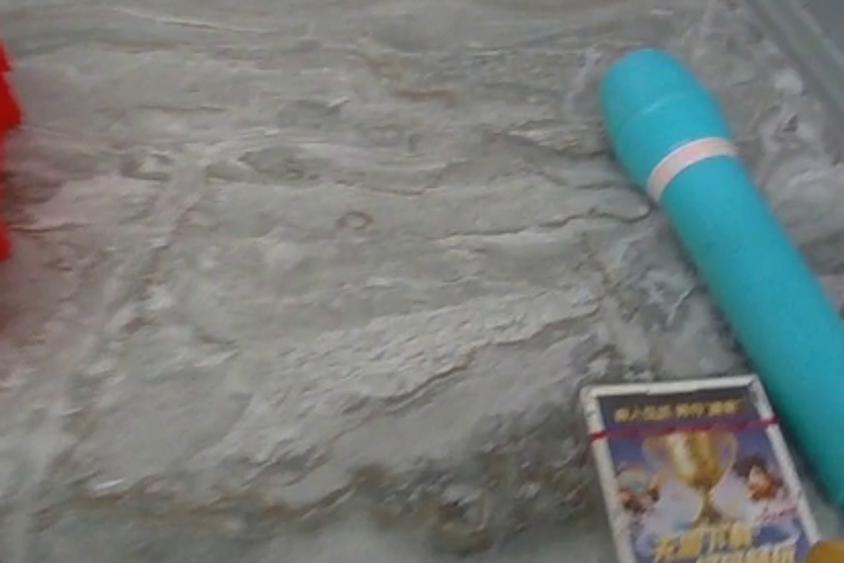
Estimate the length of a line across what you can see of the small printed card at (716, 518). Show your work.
True span ~ 6.0 cm
Edges: (616, 542), (803, 498)
Span in pixels = sqrt((803 - 616)**2 + (542 - 498)**2) = 192 px
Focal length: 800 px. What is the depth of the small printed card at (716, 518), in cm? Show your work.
Distance from the camera = focal length * true span / span in pixels = 800 * 6.0 / 192 = 25.0 cm
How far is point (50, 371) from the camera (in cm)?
30.1
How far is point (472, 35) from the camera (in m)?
0.43
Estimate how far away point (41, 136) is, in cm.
38.8
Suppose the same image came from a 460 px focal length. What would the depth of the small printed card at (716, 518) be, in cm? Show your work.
Distance from the camera = focal length * true span / span in pixels = 460 * 6.0 / 192 = 14.4 cm
